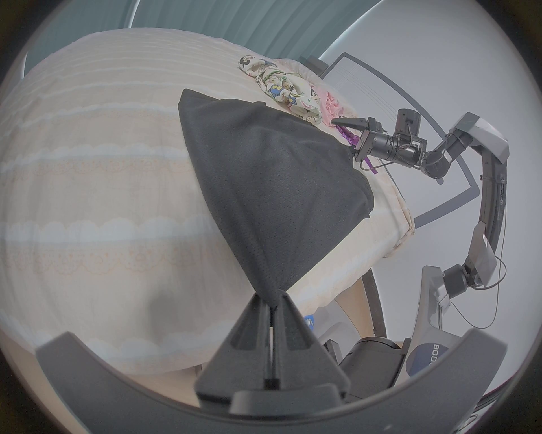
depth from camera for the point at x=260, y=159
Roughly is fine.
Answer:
roughly 14 centimeters
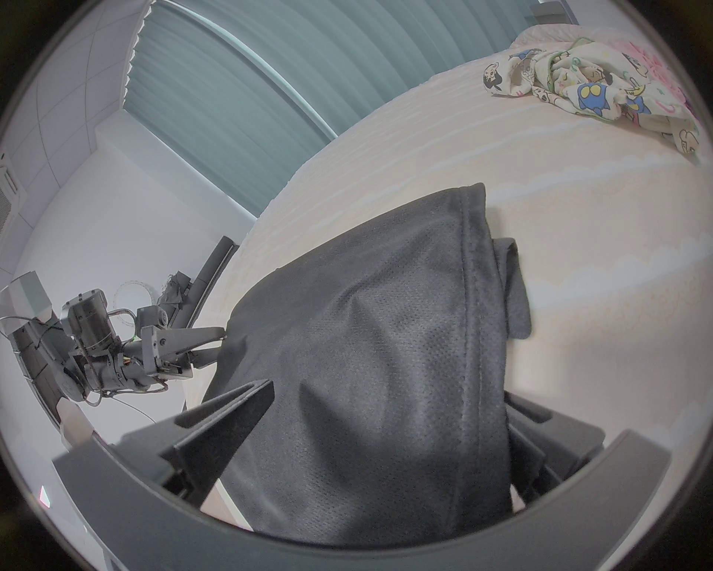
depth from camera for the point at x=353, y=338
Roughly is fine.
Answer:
roughly 13 centimeters
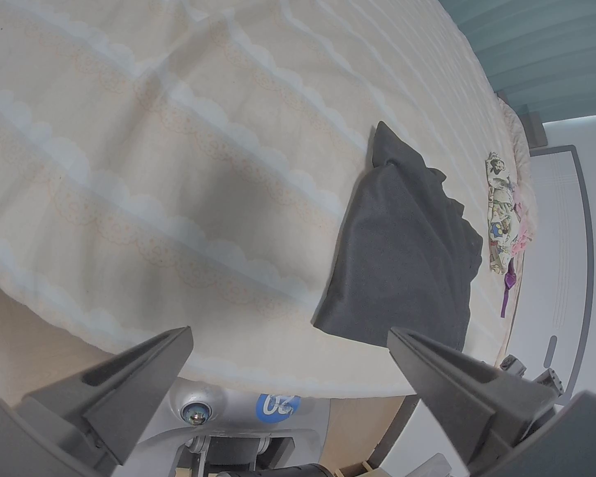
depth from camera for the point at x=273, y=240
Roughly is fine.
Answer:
roughly 15 centimeters
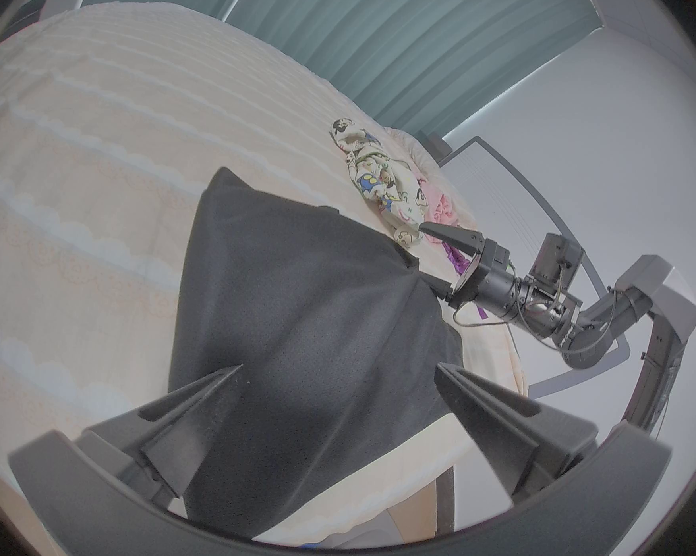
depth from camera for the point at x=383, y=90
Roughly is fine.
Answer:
roughly 109 centimeters
